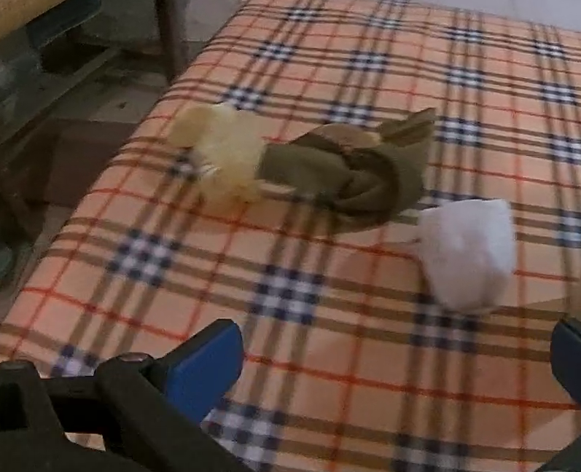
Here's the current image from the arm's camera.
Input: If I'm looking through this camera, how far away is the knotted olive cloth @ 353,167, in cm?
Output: 36 centimetres.
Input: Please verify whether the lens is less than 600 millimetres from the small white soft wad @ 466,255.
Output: Yes
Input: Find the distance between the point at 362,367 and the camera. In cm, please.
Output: Depth: 30 centimetres.
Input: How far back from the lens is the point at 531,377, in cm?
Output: Estimated at 28 centimetres.
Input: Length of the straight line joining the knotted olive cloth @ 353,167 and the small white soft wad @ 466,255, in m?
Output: I get 0.10 metres.
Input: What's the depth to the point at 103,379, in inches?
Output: I'd say 4 inches.
